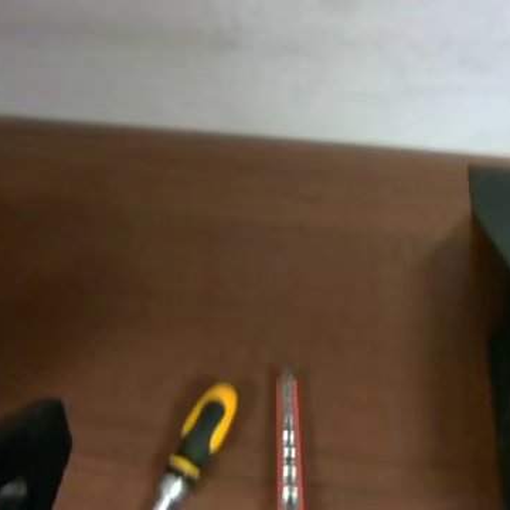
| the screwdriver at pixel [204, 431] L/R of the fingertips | left |
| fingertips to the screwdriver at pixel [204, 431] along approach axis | 17 centimeters |
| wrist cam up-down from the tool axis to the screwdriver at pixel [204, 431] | 19 centimeters down |
